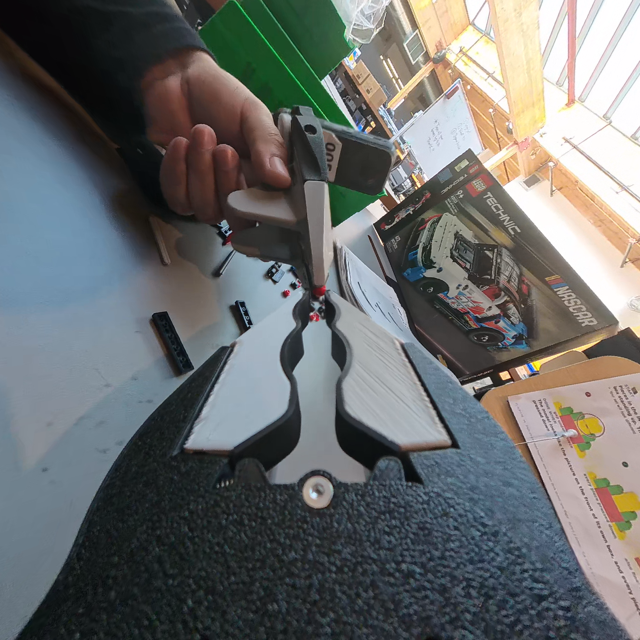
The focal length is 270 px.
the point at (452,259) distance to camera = 55.8 centimeters.
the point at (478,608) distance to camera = 3.9 centimeters.
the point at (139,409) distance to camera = 13.6 centimeters.
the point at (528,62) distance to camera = 461.0 centimeters.
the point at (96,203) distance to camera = 17.0 centimeters.
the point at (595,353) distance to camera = 125.1 centimeters.
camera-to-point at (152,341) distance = 15.6 centimeters.
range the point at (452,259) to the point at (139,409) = 58.5 centimeters.
